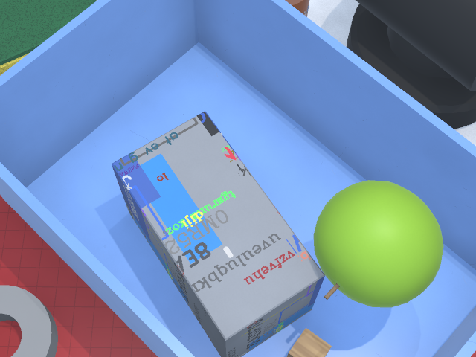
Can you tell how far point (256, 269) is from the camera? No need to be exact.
42 centimeters
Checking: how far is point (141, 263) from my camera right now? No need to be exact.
50 centimeters
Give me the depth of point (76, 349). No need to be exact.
48 centimeters
